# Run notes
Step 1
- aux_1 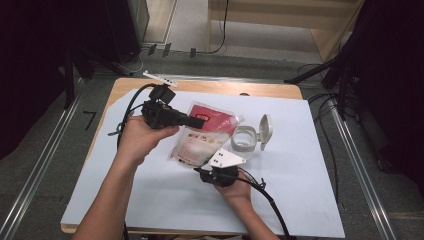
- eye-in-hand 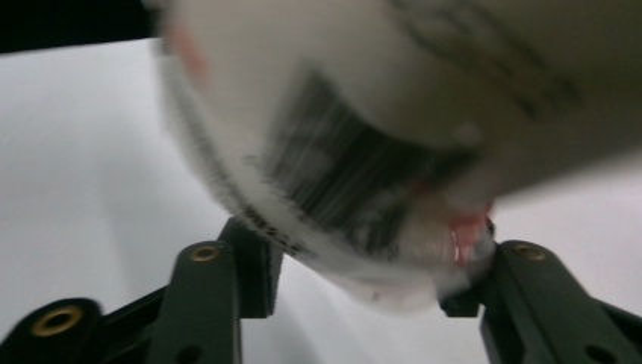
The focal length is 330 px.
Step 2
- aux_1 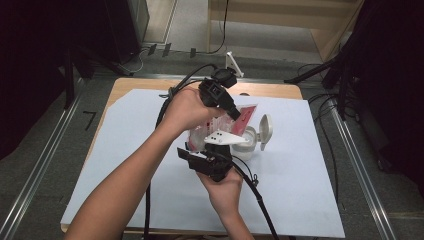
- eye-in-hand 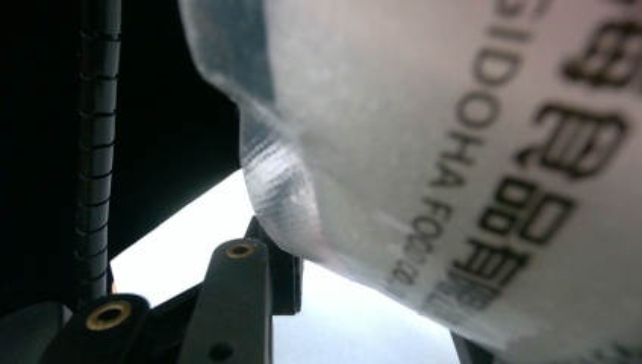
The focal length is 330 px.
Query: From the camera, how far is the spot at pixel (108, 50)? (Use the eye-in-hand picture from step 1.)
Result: Close to 334 millimetres.
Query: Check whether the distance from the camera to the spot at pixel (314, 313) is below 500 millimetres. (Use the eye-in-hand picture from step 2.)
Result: yes
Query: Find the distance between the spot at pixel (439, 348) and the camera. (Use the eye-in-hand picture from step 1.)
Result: Approximately 135 millimetres.
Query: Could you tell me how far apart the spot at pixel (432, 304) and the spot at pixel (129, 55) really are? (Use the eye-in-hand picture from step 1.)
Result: Straight line: 352 millimetres.
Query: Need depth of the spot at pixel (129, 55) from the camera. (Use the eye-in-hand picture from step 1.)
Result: 327 millimetres, roughly.
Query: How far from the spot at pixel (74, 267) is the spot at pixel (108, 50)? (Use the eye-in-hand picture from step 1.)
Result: Best guess: 271 millimetres.
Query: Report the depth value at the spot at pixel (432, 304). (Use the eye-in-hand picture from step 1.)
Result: That's 149 millimetres.
